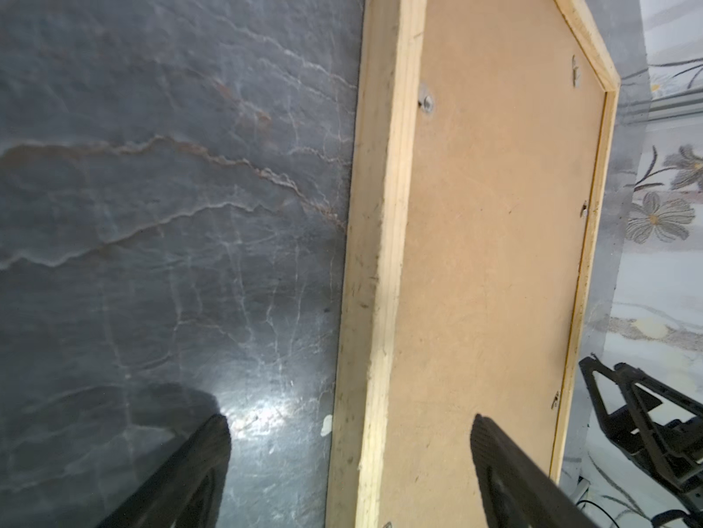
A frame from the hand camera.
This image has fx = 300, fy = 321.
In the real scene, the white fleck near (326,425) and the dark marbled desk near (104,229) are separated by 10 cm, point to point.
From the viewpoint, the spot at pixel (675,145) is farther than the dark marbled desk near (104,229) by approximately 52 cm.
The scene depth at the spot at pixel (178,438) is 9 cm.
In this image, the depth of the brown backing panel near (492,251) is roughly 19 cm.
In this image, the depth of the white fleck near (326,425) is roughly 13 cm.
